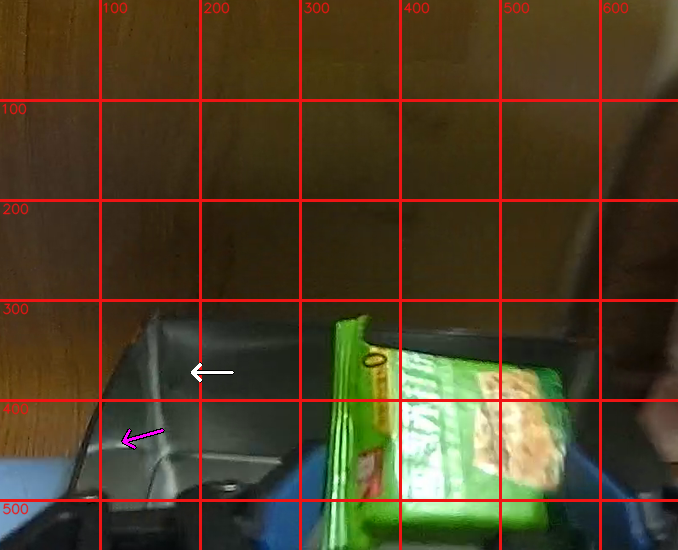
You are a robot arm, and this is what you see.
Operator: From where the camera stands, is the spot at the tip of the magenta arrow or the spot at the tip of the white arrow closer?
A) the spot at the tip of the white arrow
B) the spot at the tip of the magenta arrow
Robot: B)
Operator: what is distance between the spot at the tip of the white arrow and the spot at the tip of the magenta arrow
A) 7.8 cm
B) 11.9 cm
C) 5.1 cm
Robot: C)
